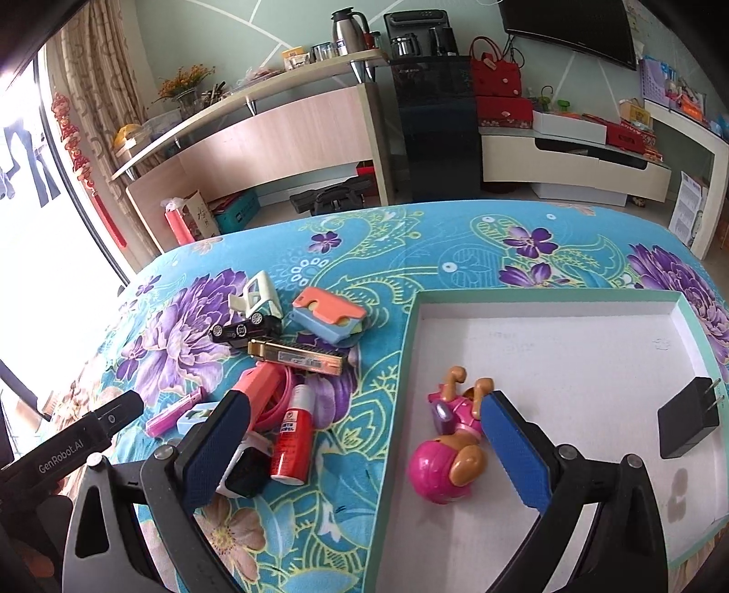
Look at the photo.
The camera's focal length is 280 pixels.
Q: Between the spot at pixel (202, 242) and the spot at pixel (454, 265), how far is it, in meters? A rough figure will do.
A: Roughly 0.46 meters
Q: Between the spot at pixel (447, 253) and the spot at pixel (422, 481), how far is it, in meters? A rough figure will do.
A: Roughly 0.23 meters
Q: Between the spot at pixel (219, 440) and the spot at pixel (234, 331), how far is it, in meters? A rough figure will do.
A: Roughly 0.17 meters
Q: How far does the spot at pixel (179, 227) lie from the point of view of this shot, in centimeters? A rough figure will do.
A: Roughly 118 centimeters
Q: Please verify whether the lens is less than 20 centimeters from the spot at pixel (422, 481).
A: Yes
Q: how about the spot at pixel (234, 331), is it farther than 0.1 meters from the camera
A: Yes
